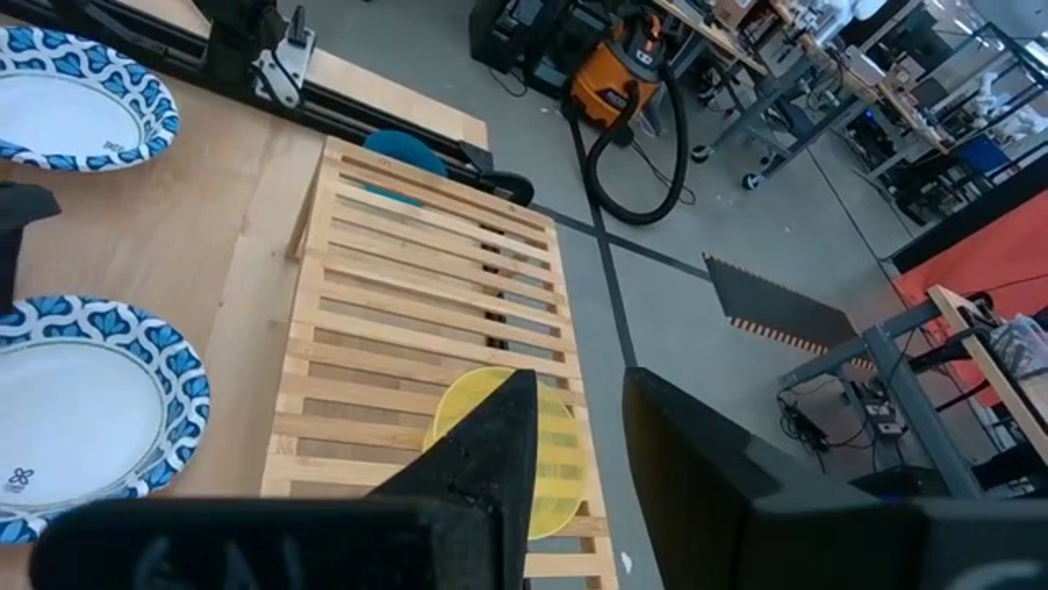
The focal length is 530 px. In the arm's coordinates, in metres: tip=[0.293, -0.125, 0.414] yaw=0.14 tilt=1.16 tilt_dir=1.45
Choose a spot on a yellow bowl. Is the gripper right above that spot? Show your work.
Yellow bowl: pixel (562, 458)
Going straight down, the gripper lands: below the image
Offset right in the image ≈ 0.170 m
Offset up in the image ≈ 0.125 m
Image right, in the arm's axes = (cos(yaw), sin(yaw)) = (cos(0.14), sin(0.14)) = (0.990, 0.140)
Image up, in the arm's axes = (-sin(yaw), cos(yaw)) = (-0.140, 0.990)
Move = offset right × image right + offset up × image up = 0.170 × (0.990, 0.140) + 0.125 × (-0.140, 0.990) = (0.151, 0.148) m
Goal = tip + move = (0.293, -0.125) + (0.151, 0.148) = (0.444, 0.023) m
Length of the move = √(0.151² + 0.148²) = 0.211 m
Lined up (within 0.02 m)? 0.211 ≥ 0.02, so no
